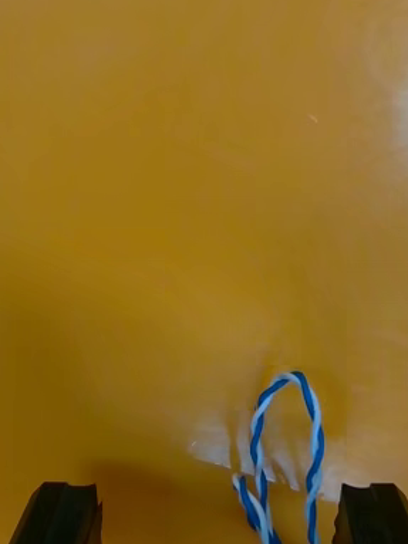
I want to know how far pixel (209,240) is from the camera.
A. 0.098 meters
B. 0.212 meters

A.

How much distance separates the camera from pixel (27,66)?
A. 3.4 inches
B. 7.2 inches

A.

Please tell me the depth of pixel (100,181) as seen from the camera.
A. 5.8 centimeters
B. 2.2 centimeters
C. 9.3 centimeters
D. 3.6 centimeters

C.

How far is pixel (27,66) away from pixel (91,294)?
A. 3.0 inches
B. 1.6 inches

B.

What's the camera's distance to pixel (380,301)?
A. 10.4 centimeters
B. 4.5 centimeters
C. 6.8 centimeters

A.

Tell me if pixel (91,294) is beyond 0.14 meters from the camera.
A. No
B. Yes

A.

